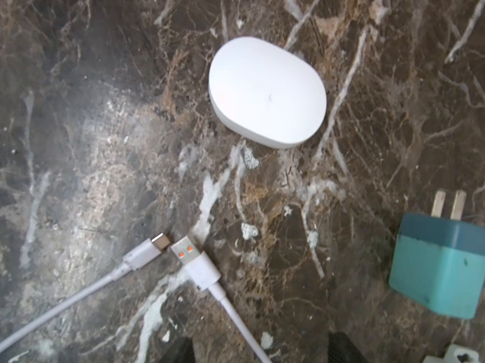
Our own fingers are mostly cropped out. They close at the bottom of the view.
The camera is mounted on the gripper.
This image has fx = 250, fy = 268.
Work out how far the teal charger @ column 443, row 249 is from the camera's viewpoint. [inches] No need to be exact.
about 5 inches

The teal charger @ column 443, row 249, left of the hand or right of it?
right

